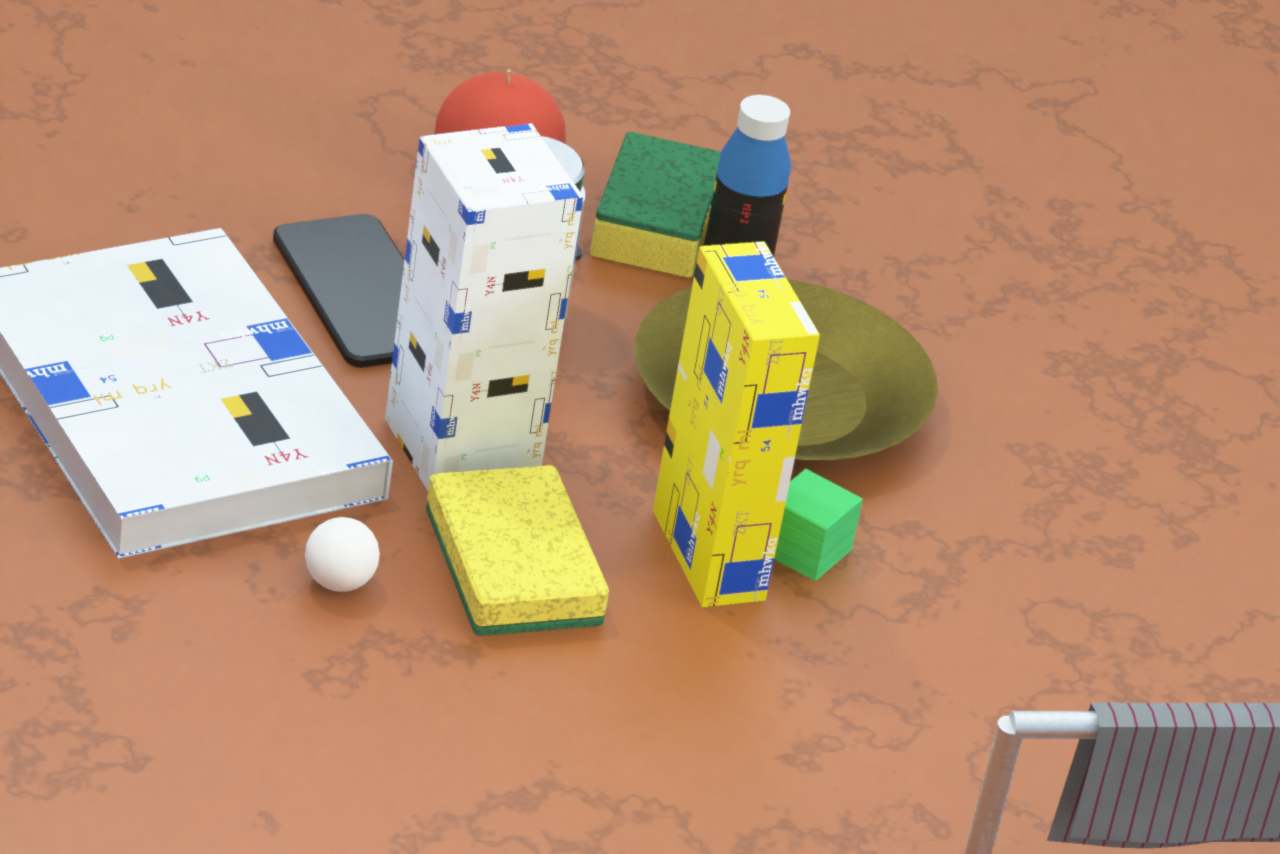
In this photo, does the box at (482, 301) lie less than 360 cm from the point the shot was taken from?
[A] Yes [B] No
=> [A] Yes
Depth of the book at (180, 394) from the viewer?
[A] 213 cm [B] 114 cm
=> [A] 213 cm
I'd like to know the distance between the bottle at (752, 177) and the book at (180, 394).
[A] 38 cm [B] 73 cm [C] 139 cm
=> [A] 38 cm
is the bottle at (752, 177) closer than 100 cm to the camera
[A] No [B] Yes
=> [A] No
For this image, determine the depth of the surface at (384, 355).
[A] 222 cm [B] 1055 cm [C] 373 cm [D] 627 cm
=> [A] 222 cm
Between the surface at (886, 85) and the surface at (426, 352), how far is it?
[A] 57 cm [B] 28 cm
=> [A] 57 cm
